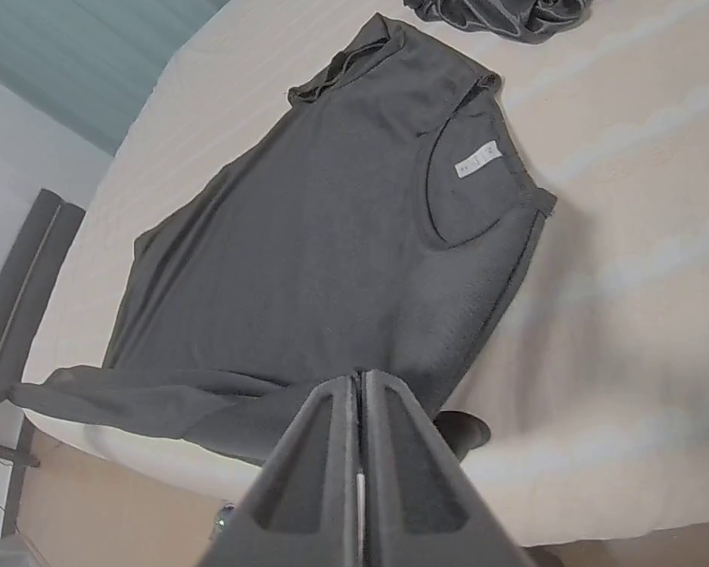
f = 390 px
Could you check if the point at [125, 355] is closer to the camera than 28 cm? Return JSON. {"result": false}
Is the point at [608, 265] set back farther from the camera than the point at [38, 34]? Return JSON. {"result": false}
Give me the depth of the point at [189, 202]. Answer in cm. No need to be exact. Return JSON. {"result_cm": 57}
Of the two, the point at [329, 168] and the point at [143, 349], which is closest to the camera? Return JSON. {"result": "point at [329, 168]"}
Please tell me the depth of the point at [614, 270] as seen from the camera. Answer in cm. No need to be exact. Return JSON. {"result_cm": 18}
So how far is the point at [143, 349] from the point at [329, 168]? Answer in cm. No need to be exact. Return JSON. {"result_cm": 32}
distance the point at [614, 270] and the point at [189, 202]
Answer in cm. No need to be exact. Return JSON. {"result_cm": 56}
